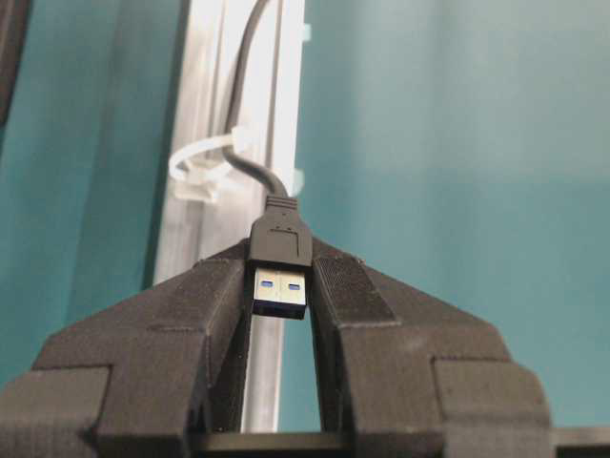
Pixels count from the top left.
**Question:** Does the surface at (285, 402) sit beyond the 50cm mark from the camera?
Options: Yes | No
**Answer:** No

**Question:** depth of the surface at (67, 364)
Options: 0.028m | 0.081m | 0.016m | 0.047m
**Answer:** 0.081m

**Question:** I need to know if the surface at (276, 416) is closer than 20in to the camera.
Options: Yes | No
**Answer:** Yes

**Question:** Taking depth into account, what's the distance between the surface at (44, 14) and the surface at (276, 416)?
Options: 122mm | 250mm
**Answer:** 250mm

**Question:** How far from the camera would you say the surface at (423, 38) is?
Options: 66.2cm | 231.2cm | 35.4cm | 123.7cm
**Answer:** 35.4cm

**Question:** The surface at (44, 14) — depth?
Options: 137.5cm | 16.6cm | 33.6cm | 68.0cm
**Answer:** 33.6cm

